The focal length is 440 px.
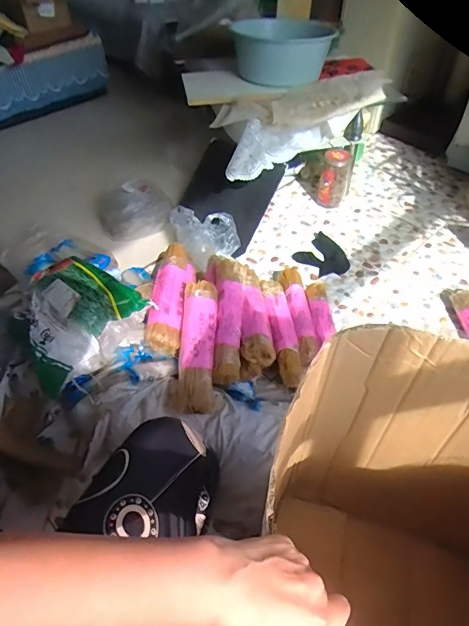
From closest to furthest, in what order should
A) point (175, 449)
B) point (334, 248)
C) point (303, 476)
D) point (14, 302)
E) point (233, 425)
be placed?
1. point (175, 449)
2. point (303, 476)
3. point (233, 425)
4. point (14, 302)
5. point (334, 248)

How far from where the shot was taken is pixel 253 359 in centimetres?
111.6

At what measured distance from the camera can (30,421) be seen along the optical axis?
40.61 inches

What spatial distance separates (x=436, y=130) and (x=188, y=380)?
2.16 m

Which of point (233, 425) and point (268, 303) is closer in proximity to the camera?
point (233, 425)

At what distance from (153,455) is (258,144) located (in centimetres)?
111.7

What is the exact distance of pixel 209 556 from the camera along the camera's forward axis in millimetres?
318

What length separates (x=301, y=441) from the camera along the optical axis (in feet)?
2.54

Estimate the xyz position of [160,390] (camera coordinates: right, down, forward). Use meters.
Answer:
(-0.180, 0.189, 1.061)

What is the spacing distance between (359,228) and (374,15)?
1031mm

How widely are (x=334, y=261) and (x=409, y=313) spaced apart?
0.31 metres

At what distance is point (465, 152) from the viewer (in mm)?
1791

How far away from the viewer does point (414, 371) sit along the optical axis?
0.62 m

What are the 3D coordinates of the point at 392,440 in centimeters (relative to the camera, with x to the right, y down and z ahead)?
(27.5, 22.2, 75.9)

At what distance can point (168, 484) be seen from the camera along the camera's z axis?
500mm

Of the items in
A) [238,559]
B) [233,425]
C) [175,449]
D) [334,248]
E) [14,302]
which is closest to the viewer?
[238,559]

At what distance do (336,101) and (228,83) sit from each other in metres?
0.40

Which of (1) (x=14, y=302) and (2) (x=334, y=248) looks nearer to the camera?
(1) (x=14, y=302)

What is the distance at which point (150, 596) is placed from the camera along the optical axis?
0.962 ft

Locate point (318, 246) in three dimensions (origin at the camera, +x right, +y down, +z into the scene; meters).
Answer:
(0.308, -0.240, 1.594)

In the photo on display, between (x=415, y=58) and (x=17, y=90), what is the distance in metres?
2.03

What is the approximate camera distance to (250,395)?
3.668 ft

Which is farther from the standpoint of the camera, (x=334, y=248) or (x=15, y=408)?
(x=334, y=248)
